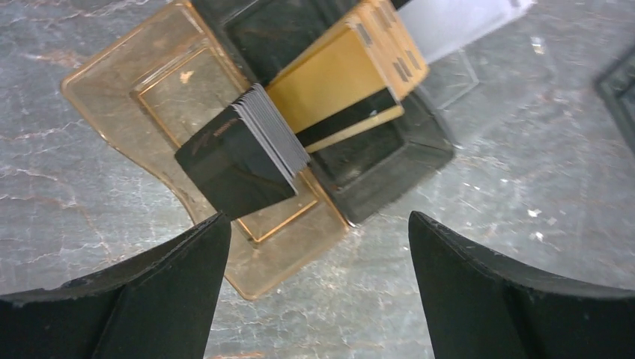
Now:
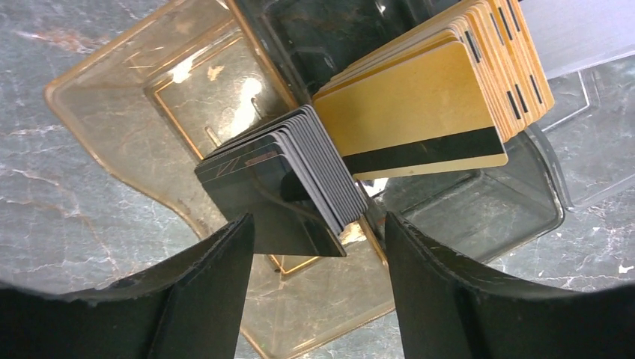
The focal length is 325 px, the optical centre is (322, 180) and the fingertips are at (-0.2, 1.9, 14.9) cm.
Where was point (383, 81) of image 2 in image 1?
[310, 67]
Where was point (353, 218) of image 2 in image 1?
[299, 167]
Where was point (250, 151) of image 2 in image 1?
[217, 123]
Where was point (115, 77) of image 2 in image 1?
[111, 78]
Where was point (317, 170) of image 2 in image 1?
[268, 129]
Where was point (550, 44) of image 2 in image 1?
[429, 34]
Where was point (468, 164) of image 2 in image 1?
[378, 120]
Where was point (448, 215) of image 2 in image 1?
[384, 177]
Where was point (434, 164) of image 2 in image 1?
[356, 125]
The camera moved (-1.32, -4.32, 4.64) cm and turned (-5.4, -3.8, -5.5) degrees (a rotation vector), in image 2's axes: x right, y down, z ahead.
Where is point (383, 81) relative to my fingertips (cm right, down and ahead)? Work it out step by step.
Match in image 1: (310, 67)
Lens distortion: small
With the camera's turn undone = (310, 67) rotated by (5.4, 3.8, 5.5) degrees = (344, 32)
Disparity in y = 32 − 81 = -49 px
Pixels from centre = 32 − 180 = -148 px
Depth = (focal length × move down − pixels from centre × move ahead) / disparity = (325 × (-4.32) − (-148) × 4.64) / (-49) = (-1404 − (-686.72)) / (-49) = -717.28 / (-49) = 14.6 cm
Right of the camera = (x − centre x) × depth / focal length = (383 − 322) × 14.6 / 325 = 2.7 cm
Down from the camera = (y − centre y) × depth / focal length = (81 − 180) × 14.6 / 325 = -4.4 cm
Offset = (right, down, depth) − fingertips = (2.7, -4.4, 14.6) − (-0.2, 1.9, 14.9) = (2.9, -6.3, -0.3) cm
Between the fingers? no
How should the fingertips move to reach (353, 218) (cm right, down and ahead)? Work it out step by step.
Match in image 1: (299, 167)
Lens distortion: small
With the camera's turn undone = (299, 167) rotated by (5.4, 3.8, 5.5) degrees = (323, 135)
Disparity in y = 135 − 218 = -83 px
Pixels from centre = 135 − 180 = -45 px
Depth = (focal length × move down − pixels from centre × move ahead) / disparity = (325 × (-4.32) − (-45) × 4.64) / (-83) = (-1404 − (-208.8)) / (-83) = -1195.2 / (-83) = 14.4 cm
Right of the camera = (x − centre x) × depth / focal length = (353 − 322) × 14.4 / 325 = 1.4 cm
Down from the camera = (y − centre y) × depth / focal length = (218 − 180) × 14.4 / 325 = 1.7 cm
Offset = (right, down, depth) − fingertips = (1.4, 1.7, 14.4) − (-0.2, 1.9, 14.9) = (1.6, -0.2, -0.5) cm
Between the fingers? yes
